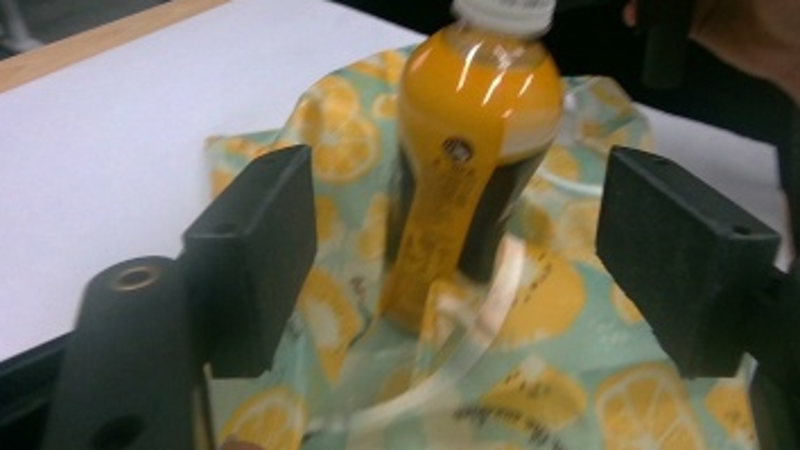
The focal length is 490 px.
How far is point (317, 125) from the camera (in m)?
0.22
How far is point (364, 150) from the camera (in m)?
0.23
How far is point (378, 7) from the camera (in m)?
1.30
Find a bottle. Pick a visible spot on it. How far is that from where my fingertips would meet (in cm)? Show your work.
Where the fingertips would meet: at (471, 222), depth ~ 11.2 cm
Bottle: at (482, 84), depth ~ 15.4 cm
Ahead = object depth - fingertip depth = 15.4 - 11.2 = 4.2 cm
Right of the fingertips ~ 0.7 cm
Down from the fingertips ~ -4.1 cm
Total distance = sqrt(ahead**2 + right**2 + down**2) = sqrt(4.2**2 + 0.7**2 + (-4.1)**2) = 5.9 cm
